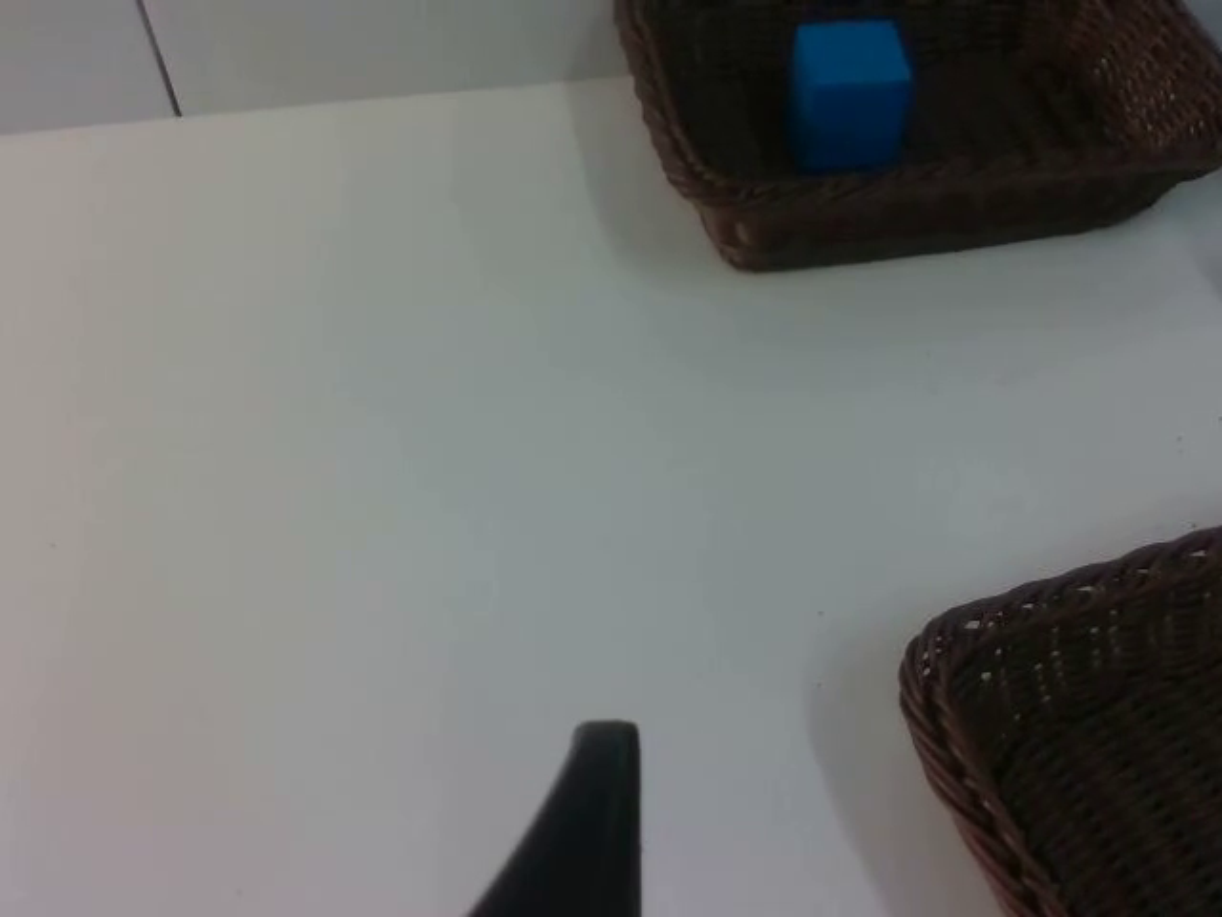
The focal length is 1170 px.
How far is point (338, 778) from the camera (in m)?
0.434
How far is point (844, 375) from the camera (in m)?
0.553
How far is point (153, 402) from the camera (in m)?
0.536
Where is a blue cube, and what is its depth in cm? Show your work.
Pixel: (850, 77)
Edges: (791, 95), (909, 95)
Size in pixels = 909 - 791 = 118 px
Physical size ≈ 5.7 cm
Distance from the camera = focal length * physical size / size in pixels = 1170 * 5.7 / 118 = 56.5 cm
